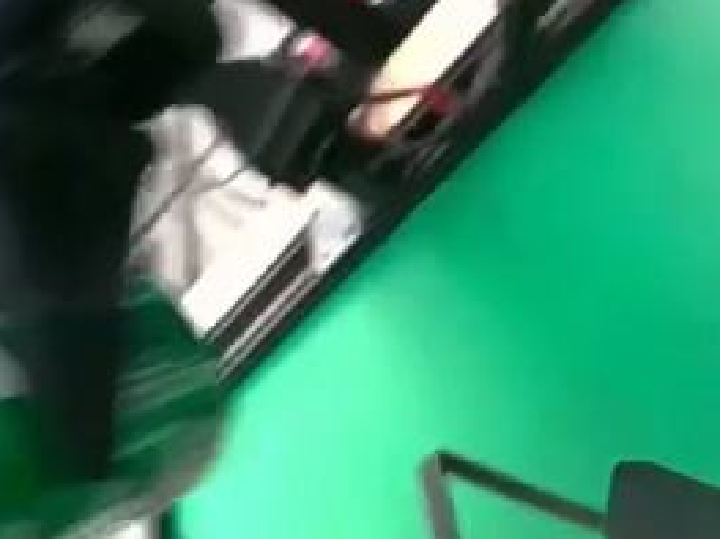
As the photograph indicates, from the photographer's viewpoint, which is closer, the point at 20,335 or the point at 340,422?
the point at 20,335

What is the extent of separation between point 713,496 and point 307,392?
25.11 inches

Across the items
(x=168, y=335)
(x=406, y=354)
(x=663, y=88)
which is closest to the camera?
(x=168, y=335)

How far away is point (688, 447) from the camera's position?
18.06 inches

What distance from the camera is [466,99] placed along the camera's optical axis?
68.2 centimetres

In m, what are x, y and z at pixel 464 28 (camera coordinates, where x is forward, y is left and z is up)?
(0.741, -0.078, 0.190)

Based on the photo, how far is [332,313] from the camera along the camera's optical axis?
745mm

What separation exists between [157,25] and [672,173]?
42.1cm

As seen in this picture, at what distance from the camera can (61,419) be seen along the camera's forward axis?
0.169 meters

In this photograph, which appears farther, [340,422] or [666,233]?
[340,422]

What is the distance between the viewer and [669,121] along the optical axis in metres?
0.556

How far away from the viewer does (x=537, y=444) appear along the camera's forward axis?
20.81 inches

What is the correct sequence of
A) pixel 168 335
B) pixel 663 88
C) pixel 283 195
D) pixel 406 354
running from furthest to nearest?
pixel 283 195
pixel 406 354
pixel 663 88
pixel 168 335

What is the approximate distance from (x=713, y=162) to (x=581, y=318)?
108 mm

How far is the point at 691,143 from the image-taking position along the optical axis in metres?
0.537

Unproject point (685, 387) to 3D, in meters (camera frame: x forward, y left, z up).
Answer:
(0.474, -0.162, -0.061)

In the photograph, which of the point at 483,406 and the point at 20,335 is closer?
the point at 20,335

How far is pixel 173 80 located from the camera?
7.55 inches

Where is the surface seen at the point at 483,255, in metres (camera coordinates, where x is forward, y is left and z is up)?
(0.631, -0.081, 0.008)

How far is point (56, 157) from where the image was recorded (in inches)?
7.05

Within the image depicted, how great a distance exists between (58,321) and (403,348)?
0.492 metres

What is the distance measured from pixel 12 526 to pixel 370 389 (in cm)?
51.3

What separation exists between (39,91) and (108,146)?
0.83 inches
